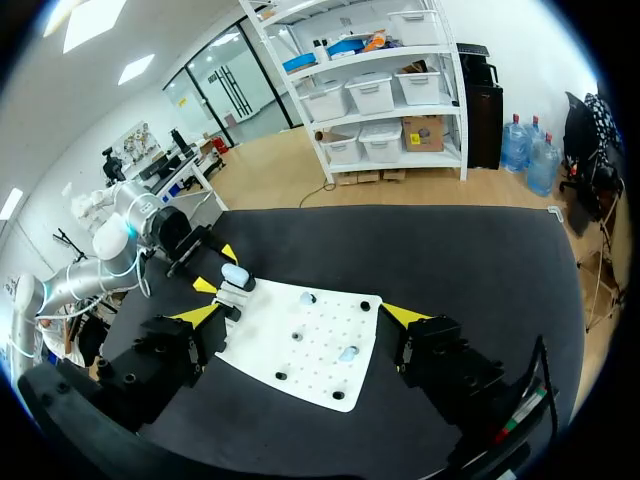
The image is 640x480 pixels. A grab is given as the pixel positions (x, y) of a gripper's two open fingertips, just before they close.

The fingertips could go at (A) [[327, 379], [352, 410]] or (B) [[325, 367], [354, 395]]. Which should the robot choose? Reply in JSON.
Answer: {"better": "A", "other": "slips"}

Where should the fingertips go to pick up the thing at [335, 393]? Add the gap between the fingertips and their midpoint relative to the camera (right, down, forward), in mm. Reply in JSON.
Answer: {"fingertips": [[330, 405], [347, 385]], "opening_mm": 33, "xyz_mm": [36, 189, 191]}

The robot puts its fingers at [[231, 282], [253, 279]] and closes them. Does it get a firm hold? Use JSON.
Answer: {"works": false, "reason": "too_narrow"}

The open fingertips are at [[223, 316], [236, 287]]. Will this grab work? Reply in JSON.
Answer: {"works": false, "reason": "finger_hits_object"}

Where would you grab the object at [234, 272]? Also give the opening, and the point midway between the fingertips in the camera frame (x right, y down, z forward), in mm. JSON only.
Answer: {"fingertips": [[234, 292], [248, 269]], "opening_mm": 48, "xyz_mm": [-113, 81, 345]}

